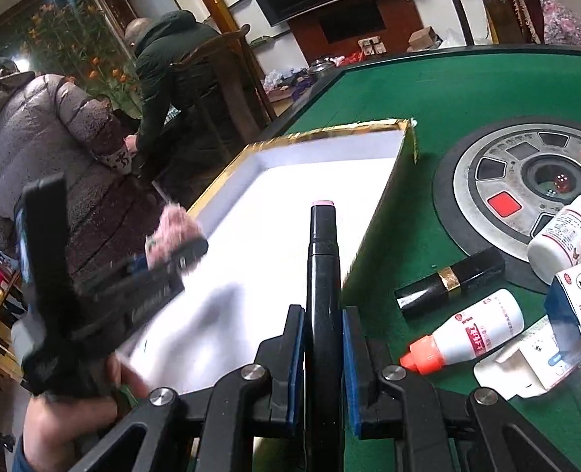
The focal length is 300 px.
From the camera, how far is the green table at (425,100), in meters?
0.363 meters

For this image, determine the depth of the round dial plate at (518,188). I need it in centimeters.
19.1 centimeters

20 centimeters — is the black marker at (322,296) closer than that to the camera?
yes

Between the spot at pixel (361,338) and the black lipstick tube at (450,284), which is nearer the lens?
the spot at pixel (361,338)

